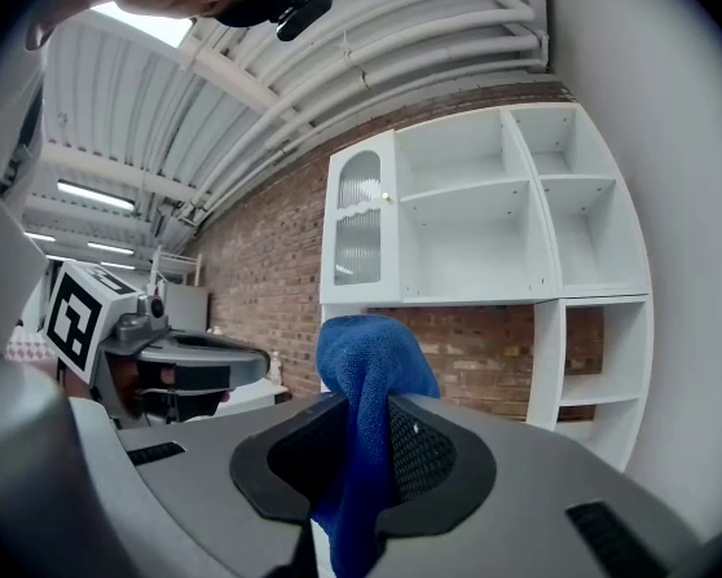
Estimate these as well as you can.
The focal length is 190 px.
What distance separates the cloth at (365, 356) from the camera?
Roughly 10.4 cm.

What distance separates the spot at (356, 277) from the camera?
Roughly 61.7 cm.

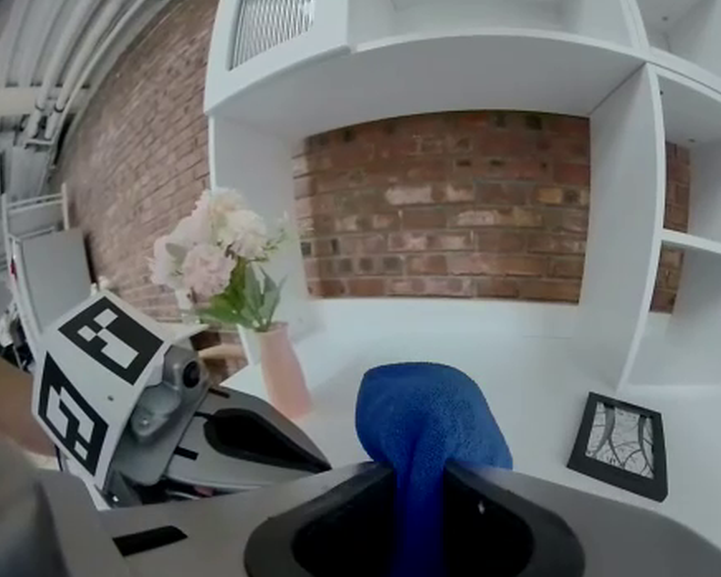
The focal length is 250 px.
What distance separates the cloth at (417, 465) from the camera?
Roughly 8.3 cm.

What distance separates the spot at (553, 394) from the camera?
Roughly 27.8 cm.

